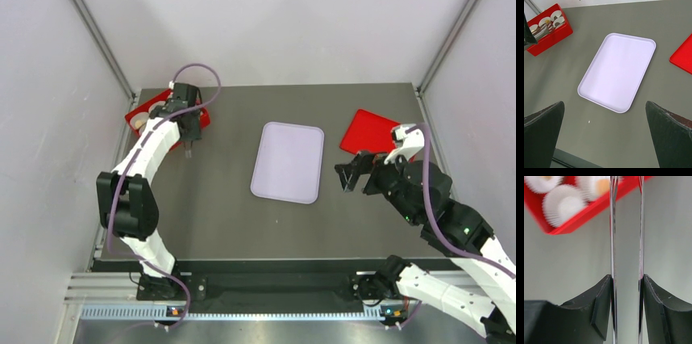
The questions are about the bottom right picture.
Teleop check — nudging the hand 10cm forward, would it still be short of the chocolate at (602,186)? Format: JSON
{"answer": true}
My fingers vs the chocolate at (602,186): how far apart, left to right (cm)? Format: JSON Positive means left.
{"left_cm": 4.6}
